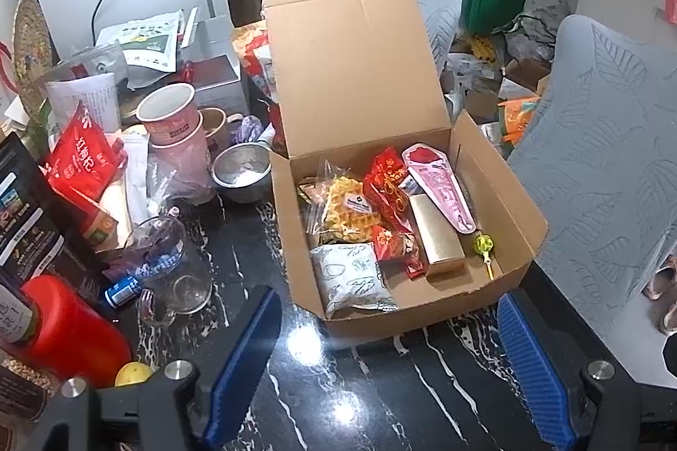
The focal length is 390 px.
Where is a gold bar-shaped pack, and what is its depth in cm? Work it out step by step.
Position in the image: (436, 237)
Opposite edges: (429, 198), (448, 272)
Apparent size = √((448 − 429)² + (272 − 198)²) = 76 px
Actual size ≈ 9.6 cm
Distance from the camera = focal length × actual size ÷ apparent size = 390 × 9.6 ÷ 76 = 49.3 cm
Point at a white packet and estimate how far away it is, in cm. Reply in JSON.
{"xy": [353, 278], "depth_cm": 41.7}
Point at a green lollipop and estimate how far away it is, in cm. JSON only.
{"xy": [482, 248], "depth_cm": 47.4}
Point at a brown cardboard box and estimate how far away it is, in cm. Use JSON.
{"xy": [419, 268], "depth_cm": 46.8}
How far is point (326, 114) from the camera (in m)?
0.50
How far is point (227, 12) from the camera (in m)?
0.91
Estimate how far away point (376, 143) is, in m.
0.52
